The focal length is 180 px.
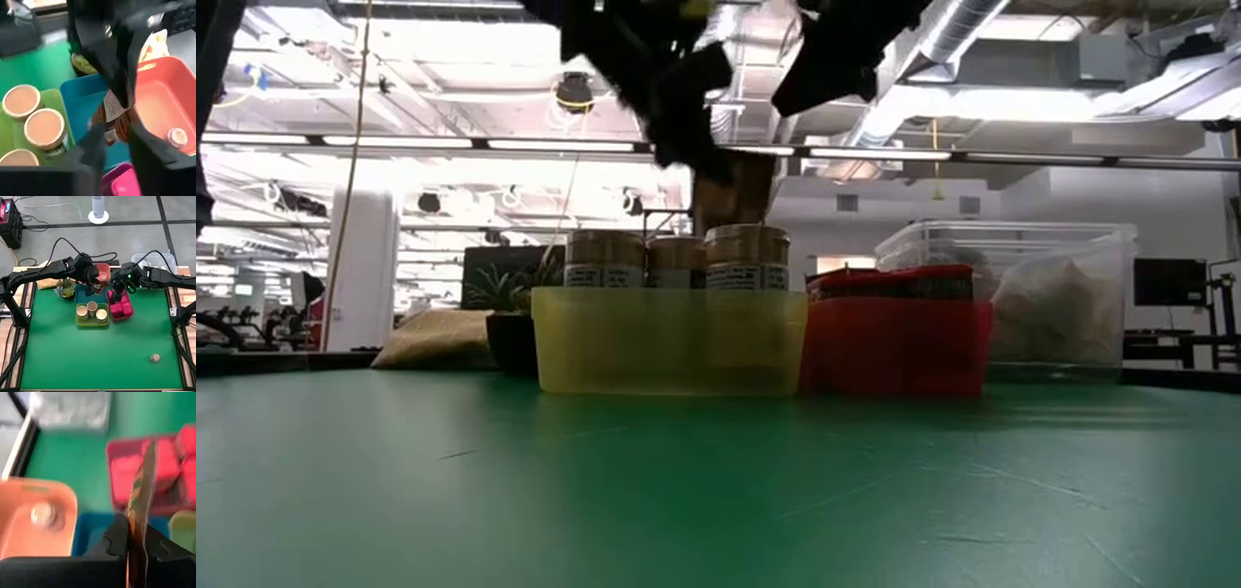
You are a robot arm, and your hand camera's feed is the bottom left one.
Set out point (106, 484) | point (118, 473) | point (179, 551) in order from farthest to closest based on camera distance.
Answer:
point (106, 484) → point (118, 473) → point (179, 551)

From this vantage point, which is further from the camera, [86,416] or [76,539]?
[86,416]

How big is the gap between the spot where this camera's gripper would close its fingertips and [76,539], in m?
0.165

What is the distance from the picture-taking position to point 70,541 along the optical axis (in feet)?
1.020

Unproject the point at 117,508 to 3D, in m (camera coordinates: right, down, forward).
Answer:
(0.028, 0.026, 0.255)

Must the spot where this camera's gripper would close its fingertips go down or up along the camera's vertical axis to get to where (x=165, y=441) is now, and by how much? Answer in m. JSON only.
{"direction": "up", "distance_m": 0.093}

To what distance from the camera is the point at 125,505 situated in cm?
25.0

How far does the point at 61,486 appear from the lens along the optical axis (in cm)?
25.6

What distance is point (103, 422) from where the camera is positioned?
35.3 cm

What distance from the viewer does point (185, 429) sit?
246mm

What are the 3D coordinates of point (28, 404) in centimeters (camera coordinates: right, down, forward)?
(-12.6, -15.6, 33.0)

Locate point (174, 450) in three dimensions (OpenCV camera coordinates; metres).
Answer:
(0.115, -0.059, 0.257)

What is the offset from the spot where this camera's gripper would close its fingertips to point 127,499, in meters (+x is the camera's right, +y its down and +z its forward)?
(0.022, -0.009, 0.125)

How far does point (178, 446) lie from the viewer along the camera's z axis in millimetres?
254

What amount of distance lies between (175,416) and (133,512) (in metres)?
0.387

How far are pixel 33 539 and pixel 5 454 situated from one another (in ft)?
4.102

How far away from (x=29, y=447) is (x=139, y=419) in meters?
0.249

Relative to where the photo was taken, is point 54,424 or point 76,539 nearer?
point 76,539

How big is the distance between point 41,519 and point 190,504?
0.213 meters

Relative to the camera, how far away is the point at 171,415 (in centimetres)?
39.7

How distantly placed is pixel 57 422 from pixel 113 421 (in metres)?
0.125

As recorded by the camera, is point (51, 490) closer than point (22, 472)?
Yes

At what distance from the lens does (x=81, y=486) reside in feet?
1.140

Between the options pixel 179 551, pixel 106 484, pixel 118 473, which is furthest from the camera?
pixel 106 484

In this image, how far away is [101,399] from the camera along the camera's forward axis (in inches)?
12.26

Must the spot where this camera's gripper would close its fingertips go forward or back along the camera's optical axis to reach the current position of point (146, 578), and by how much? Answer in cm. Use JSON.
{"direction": "back", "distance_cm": 4.3}

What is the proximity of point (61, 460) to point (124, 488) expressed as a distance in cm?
18.7
